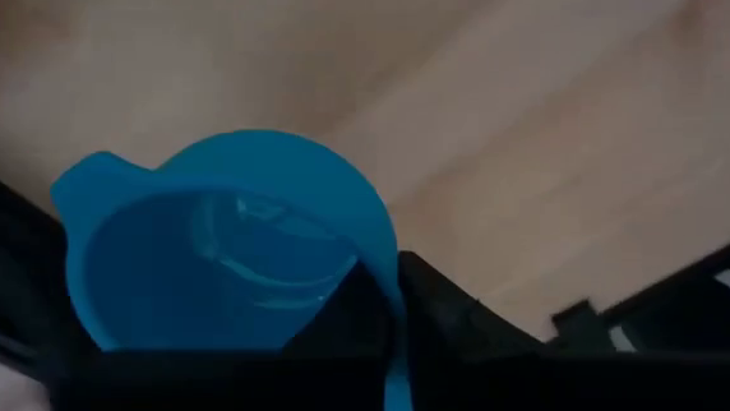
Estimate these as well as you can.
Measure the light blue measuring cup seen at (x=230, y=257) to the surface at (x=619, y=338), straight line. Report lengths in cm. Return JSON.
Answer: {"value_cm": 25.8}
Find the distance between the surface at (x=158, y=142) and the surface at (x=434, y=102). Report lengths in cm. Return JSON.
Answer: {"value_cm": 12.0}
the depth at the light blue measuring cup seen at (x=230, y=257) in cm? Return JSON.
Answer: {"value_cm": 13.2}
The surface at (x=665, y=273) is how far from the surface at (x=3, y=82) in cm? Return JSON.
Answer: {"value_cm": 34.6}
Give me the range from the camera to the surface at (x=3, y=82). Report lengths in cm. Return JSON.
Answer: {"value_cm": 15.5}
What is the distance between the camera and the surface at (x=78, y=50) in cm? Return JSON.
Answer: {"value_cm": 15.3}
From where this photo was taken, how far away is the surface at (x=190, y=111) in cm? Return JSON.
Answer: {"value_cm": 16.9}
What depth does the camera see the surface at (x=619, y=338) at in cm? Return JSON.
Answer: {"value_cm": 26.7}
